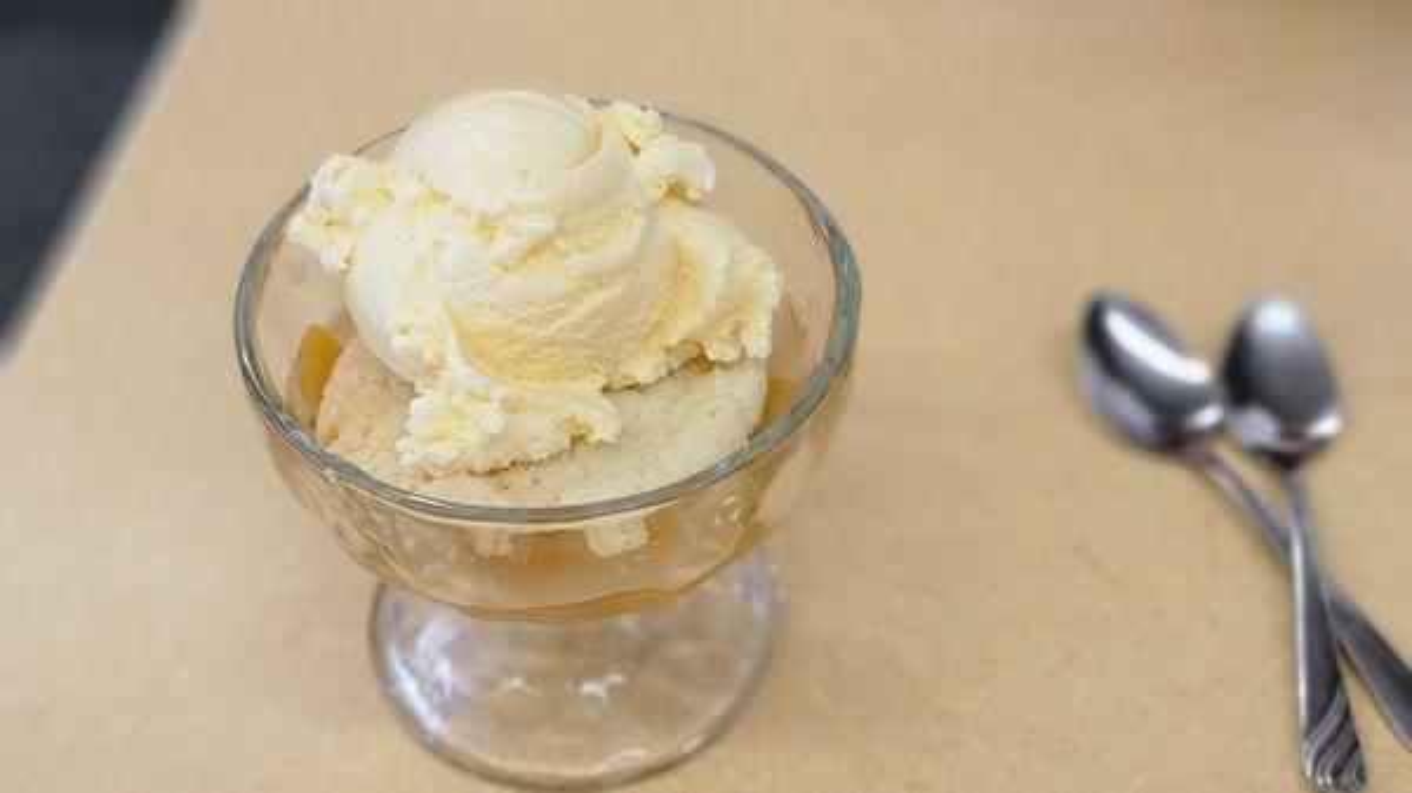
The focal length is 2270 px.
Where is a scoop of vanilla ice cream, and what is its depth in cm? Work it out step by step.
Pixel: (535, 271)
Endpoints: (290, 234), (775, 276)
Size in the image = sqrt((775 - 290)^2 + (276 - 234)^2) = 487 px
Physical size: about 8.0 cm
Distance = focal length * physical size / size in the image = 2270 * 8.0 / 487 = 37.3 cm
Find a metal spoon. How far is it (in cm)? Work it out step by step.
Pixel: (1184, 431)
Endpoints: (1090, 304), (1410, 747)
Size in the image = sqrt((1410 - 1090)^2 + (747 - 304)^2) = 546 px
Physical size: about 11.1 cm
Distance = focal length * physical size / size in the image = 2270 * 11.1 / 546 = 46.1 cm
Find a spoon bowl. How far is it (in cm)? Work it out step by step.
Pixel: (1281, 384)
Endpoints: (1267, 297), (1295, 464)
Size in the image = sqrt((1295 - 1267)^2 + (464 - 297)^2) = 169 px
Physical size: about 3.5 cm
Distance = focal length * physical size / size in the image = 2270 * 3.5 / 169 = 47.0 cm
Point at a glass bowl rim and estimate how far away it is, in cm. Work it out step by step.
Pixel: (570, 511)
Endpoints: (260, 412), (857, 332)
Size in the image = sqrt((857 - 260)^2 + (412 - 332)^2) = 602 px
Physical size: about 10.1 cm
Distance = focal length * physical size / size in the image = 2270 * 10.1 / 602 = 38.1 cm
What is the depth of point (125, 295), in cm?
48.6
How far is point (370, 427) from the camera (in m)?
0.39
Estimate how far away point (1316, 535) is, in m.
0.44
